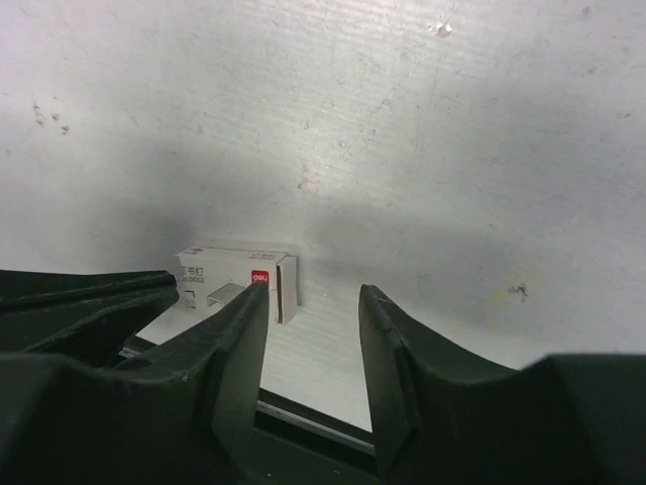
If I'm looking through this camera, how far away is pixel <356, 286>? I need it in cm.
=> 18.5 cm or so.
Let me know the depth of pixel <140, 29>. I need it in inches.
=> 6.7 in, roughly.
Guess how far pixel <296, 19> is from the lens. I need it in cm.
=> Estimated at 15.2 cm.
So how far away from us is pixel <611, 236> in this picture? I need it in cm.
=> It's 14.7 cm away.
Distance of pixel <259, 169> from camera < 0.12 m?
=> nope
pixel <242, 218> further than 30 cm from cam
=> nope
